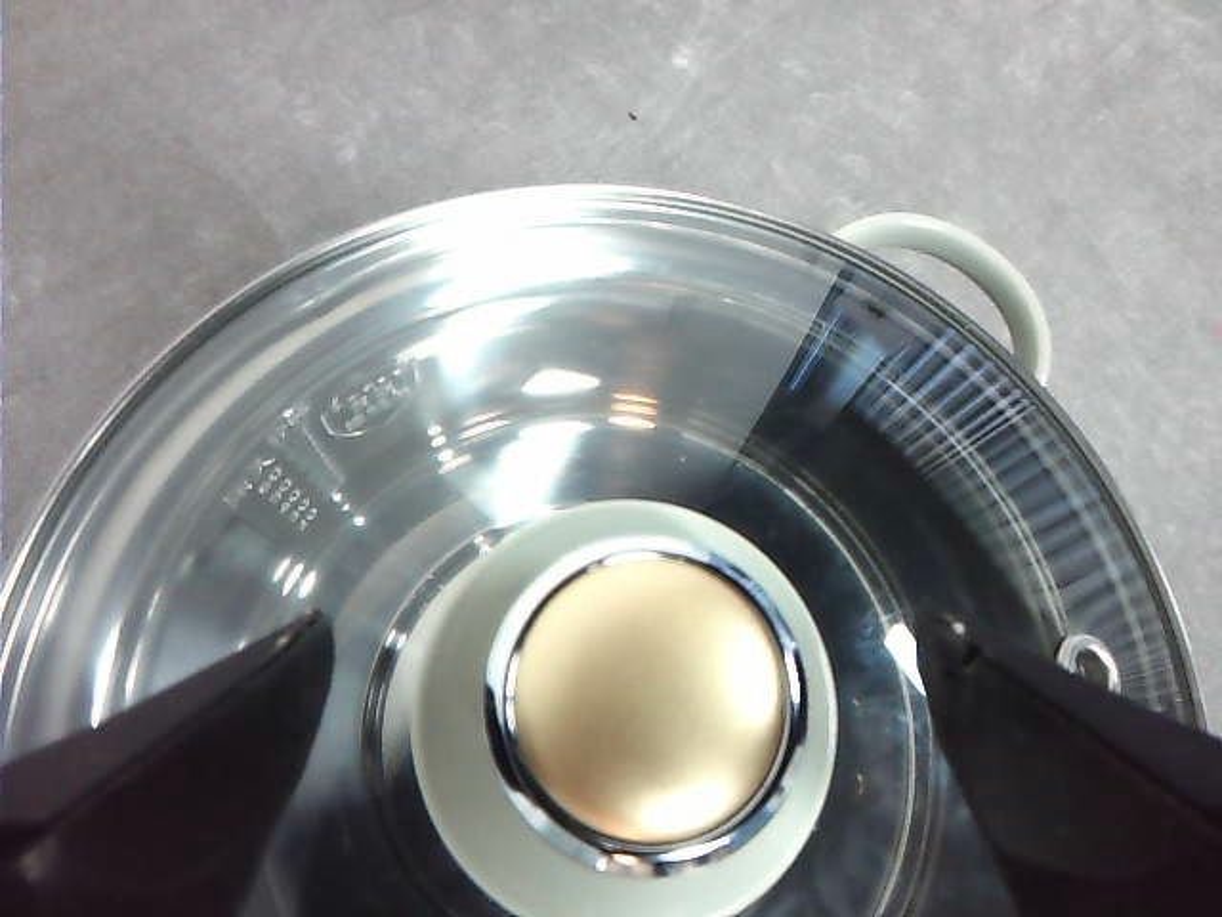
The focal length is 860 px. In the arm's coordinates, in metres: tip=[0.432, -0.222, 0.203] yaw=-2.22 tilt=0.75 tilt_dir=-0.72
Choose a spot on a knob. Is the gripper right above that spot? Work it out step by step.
Knob: pixel (640, 705)
Spot straight below the gripper: (624, 635)
Offset right in the image: about 0.001 m
Offset up in the image: about -0.012 m
Image right, in the arm's axes = (cos(yaw), sin(yaw)) = (cos(-2.22), sin(-2.22)) = (-0.605, -0.797)
Image up, in the arm's axes = (-sin(yaw), cos(yaw)) = (0.797, -0.605)
Move = offset right * image right + offset up * image up = 0.001 * (-0.605, -0.797) + (-0.012) * (0.797, -0.605) = (-0.010, 0.006) m
Goal = tip + move = (0.432, -0.222) + (-0.010, 0.006) = (0.422, -0.216) m
Length of the move = sqrt((-0.010)^2 + 0.006^2) = 0.012 m
Lined up (within 0.02 m)? 0.012 < 0.02, so yes
